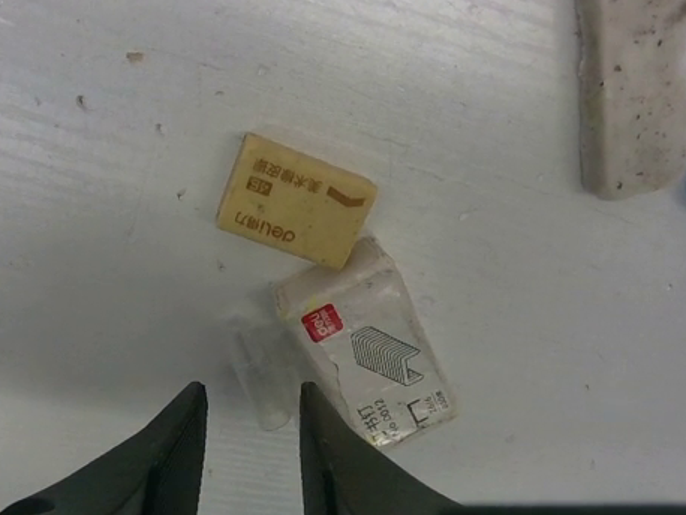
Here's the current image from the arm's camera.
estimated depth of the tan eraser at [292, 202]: 13.2 cm
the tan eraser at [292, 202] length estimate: 3.2 cm
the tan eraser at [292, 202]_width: 2.1 cm
